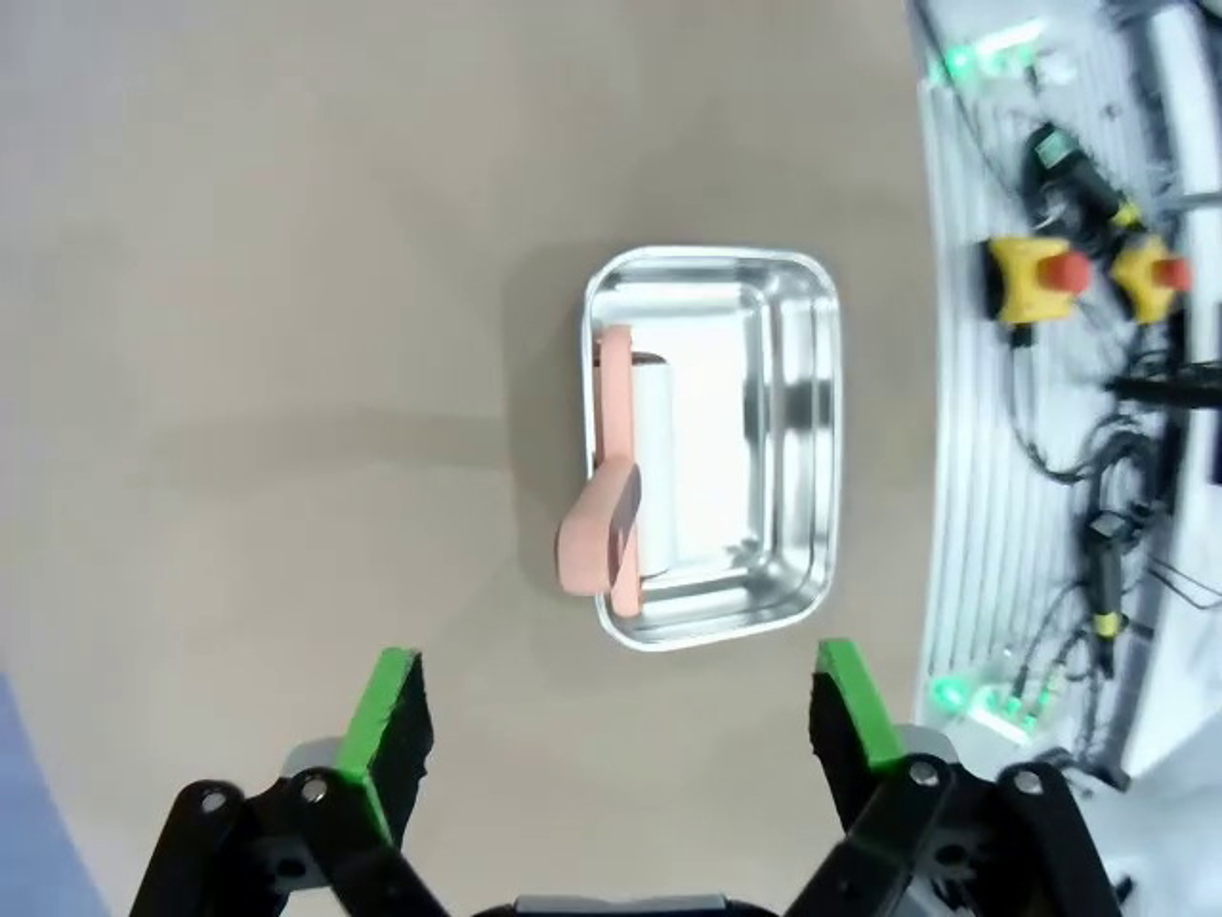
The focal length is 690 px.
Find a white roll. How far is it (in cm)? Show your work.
Position in the image: (652, 373)
Opposite edges: (651, 357), (657, 573)
Apparent size = sqrt((657 - 651)^2 + (573 - 357)^2) = 216 px
Real size ≈ 10.1 cm
Depth = focal length * real size / apparent size = 690 * 10.1 / 216 = 32.3 cm
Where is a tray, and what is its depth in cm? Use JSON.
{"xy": [739, 319], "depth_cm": 36.6}
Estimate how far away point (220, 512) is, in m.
0.311
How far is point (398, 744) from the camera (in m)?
0.124
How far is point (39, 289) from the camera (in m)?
0.264
